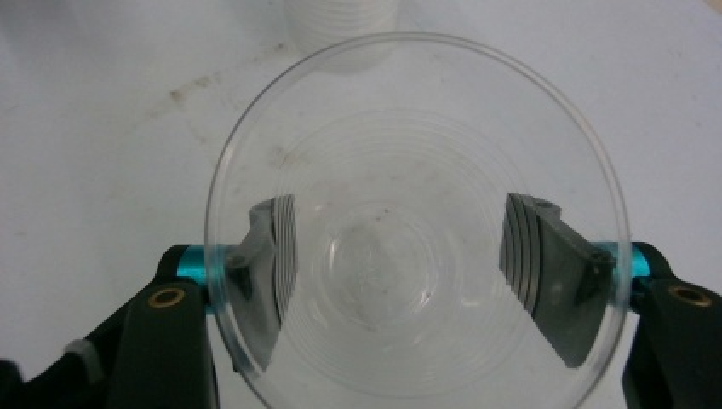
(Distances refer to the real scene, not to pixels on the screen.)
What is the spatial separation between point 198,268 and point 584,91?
0.828ft

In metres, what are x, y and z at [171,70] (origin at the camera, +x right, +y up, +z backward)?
(-0.113, 0.079, -0.219)

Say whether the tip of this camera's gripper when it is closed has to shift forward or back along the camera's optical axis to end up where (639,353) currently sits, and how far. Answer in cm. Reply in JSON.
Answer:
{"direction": "back", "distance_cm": 5.1}

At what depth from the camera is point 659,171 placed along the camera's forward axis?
0.219 m

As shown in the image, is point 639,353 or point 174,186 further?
point 174,186

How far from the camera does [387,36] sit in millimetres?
217

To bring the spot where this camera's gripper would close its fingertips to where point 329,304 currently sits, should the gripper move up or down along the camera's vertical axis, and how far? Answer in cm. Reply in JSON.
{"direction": "down", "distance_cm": 4.1}

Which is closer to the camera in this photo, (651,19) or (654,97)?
(654,97)

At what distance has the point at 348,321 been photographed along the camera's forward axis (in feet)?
0.577

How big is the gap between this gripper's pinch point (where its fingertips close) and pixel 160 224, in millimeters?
133

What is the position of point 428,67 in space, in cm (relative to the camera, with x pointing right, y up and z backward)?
(4.1, 8.3, -22.5)

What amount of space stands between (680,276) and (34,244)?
0.331 metres

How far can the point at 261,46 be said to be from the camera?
23.0 cm

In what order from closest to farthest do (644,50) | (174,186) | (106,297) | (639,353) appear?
(639,353)
(106,297)
(174,186)
(644,50)

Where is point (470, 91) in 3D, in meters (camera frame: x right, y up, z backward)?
(0.067, 0.068, -0.224)

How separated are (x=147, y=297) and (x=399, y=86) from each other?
0.188m

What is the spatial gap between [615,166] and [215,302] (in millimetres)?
234

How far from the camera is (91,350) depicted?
6.2 centimetres

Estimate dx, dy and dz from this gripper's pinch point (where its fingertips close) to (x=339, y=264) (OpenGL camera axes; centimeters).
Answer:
(-1.9, -2.4, -7.2)

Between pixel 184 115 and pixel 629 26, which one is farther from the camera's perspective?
pixel 629 26

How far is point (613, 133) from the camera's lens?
0.226 metres

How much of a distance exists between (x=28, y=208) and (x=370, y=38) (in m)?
0.200

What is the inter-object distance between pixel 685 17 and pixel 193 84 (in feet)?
1.119

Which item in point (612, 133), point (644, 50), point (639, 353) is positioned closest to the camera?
point (639, 353)

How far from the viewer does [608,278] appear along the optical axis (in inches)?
2.84

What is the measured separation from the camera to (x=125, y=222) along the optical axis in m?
0.186

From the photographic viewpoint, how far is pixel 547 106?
0.224m
